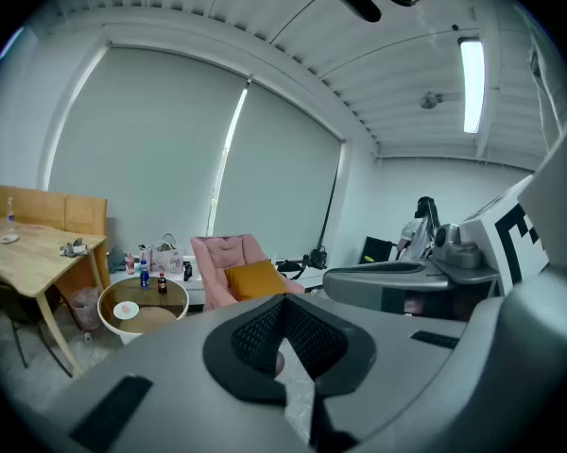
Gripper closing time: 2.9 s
**Question:** The spot at pixel (352, 136) is how far from the camera in cm? Format: JSON
**Answer:** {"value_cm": 200}

**Question:** Roughly how far is the pillow at (253, 280) from the spot at pixel (240, 298) in the actual scene in cm? Format: JSON
**Answer:** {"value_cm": 15}

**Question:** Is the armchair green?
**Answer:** No, the armchair is pink.

**Question:** Camera distance of the spot at pixel (209, 104) in cm? Format: JSON
**Answer:** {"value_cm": 99}

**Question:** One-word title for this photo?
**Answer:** Workspace

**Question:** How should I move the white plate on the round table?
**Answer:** Grip it by the rim and keep it level, taking care not to knock the nearby bottles.

**Question:** Please tell me whether the pillow at (253, 280) or the spot at pixel (214, 200) is farther from the camera. Format: JSON
**Answer:** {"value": "spot at pixel (214, 200)"}

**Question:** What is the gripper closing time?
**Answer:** The gripper closing time is 2.9 s.

